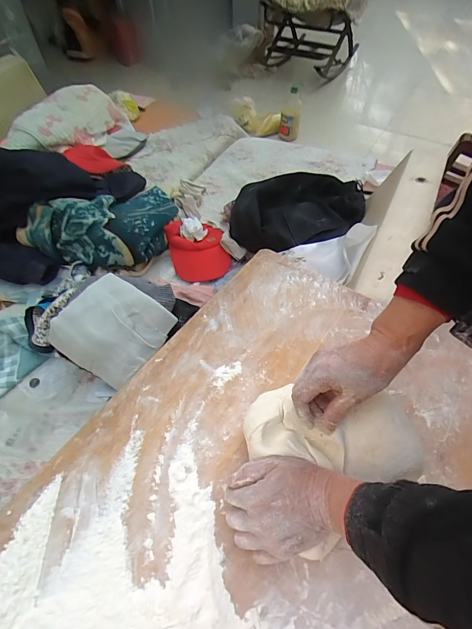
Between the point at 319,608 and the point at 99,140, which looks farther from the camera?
the point at 99,140

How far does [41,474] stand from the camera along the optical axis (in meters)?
0.384

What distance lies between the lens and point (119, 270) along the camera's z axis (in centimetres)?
91.2

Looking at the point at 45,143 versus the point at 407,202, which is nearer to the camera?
the point at 407,202

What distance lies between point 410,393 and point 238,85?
239.2 cm

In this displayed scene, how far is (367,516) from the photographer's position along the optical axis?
259 millimetres

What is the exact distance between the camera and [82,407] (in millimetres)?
706

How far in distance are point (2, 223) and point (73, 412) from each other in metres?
0.556

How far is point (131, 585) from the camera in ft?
1.071

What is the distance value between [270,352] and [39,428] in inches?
21.41

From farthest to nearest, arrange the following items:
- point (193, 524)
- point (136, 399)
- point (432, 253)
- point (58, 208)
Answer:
1. point (58, 208)
2. point (136, 399)
3. point (193, 524)
4. point (432, 253)

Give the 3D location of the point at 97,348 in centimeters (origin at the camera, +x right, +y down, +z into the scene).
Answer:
(-28.4, 6.9, 66.7)

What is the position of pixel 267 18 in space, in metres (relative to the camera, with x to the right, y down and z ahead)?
(0.157, -1.463, 1.602)

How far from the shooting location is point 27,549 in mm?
335

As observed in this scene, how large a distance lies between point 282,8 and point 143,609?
2333mm

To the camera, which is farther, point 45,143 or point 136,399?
point 45,143

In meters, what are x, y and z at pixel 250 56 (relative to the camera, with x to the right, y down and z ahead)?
(0.084, -1.542, 1.939)

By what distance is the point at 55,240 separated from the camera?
84.8cm

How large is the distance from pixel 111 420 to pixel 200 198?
0.887 meters

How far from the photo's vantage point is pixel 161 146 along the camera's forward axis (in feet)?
4.259

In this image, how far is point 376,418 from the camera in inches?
13.87

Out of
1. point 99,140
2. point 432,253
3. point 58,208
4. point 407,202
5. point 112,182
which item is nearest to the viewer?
point 432,253

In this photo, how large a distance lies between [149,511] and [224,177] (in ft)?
3.706
